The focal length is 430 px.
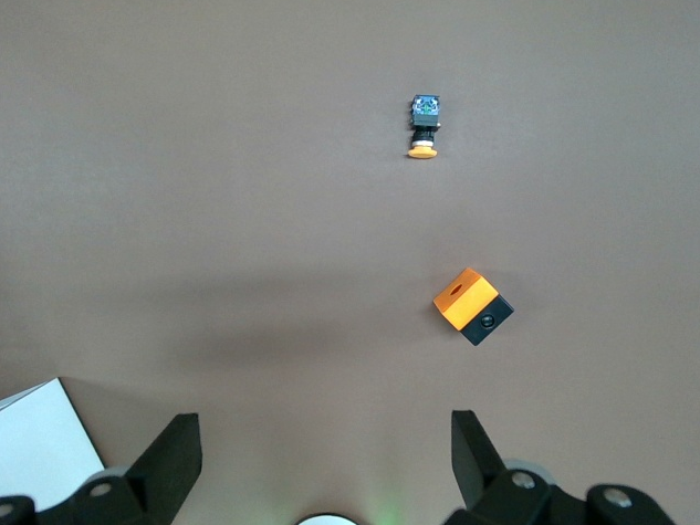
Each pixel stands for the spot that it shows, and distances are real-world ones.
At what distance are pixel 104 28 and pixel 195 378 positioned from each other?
51.3 centimetres

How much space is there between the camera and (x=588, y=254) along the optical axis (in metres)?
0.61

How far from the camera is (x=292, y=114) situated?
59.2 centimetres

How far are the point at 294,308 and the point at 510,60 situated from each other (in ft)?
1.51

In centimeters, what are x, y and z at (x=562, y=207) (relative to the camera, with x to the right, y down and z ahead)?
(30.2, -7.9, 60.3)

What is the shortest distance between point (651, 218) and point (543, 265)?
0.543 ft

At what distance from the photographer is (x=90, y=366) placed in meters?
0.66

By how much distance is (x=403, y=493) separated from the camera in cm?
68.7

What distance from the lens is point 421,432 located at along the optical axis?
66.7cm

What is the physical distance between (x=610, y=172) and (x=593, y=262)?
128 millimetres

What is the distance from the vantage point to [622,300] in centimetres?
62.2

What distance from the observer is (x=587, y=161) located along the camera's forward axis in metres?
0.59

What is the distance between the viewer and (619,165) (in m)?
0.59

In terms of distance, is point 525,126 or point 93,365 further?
point 93,365

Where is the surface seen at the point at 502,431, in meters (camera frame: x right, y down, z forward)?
(0.239, 0.265, 0.663)

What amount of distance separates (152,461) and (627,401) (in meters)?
0.73

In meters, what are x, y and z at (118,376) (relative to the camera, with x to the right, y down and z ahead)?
(-0.358, 0.177, 0.661)

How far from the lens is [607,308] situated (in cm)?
62.5

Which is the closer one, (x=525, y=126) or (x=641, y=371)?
(x=525, y=126)

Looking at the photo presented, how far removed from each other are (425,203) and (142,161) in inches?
16.04
